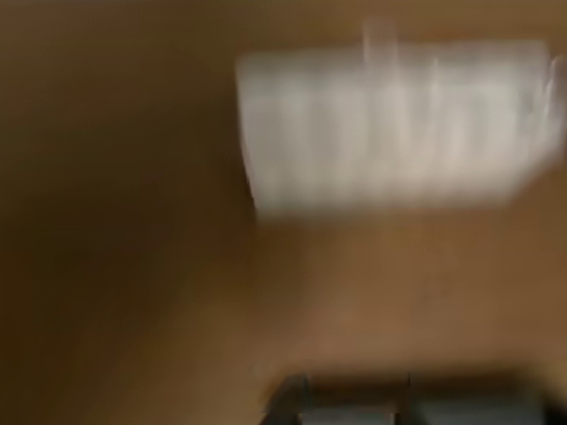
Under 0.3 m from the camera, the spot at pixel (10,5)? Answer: no
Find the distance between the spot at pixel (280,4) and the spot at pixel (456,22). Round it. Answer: about 13 cm
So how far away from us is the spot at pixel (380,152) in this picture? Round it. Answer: about 29 cm
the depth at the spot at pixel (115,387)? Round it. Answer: about 34 cm
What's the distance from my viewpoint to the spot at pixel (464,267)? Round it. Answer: about 36 cm
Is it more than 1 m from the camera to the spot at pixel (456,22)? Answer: no
